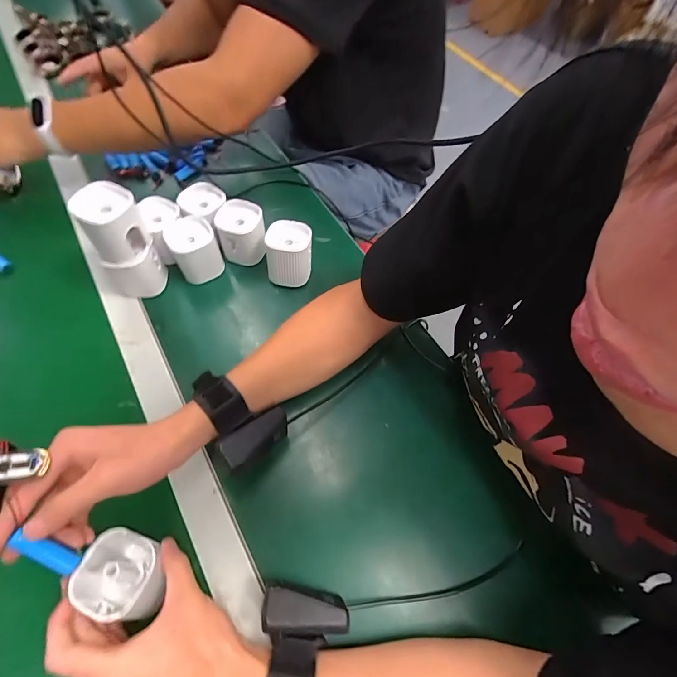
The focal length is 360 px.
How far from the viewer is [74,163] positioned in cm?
53.5

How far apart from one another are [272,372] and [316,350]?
0.051 meters

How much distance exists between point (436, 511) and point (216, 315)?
1.154 feet

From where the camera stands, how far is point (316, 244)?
0.523 m

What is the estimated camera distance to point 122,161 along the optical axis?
1.867ft

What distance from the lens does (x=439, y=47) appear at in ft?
2.271

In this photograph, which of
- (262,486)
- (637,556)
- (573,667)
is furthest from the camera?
(262,486)

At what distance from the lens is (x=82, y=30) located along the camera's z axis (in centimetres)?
75.2

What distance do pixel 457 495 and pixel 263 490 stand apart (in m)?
0.205

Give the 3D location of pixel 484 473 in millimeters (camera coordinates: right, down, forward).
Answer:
(153, 142, 376)

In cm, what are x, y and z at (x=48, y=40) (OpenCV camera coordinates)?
(-56.0, -57.6, 69.2)

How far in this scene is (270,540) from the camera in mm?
358

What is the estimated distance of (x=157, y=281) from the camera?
0.459 meters

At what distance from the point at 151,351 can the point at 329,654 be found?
14.11 inches

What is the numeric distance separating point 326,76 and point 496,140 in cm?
42.0

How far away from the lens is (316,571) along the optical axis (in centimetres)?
34.7

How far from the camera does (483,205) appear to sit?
0.779 feet

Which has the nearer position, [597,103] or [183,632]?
[597,103]

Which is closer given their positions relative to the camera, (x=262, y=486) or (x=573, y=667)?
(x=573, y=667)

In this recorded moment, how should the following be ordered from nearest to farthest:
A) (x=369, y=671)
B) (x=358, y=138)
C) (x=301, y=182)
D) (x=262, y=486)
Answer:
(x=369, y=671), (x=262, y=486), (x=301, y=182), (x=358, y=138)

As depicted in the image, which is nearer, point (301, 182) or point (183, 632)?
point (183, 632)

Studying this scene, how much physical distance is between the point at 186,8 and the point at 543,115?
90.3 cm

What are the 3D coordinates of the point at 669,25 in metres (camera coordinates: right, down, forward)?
(0.154, -0.146, 0.166)
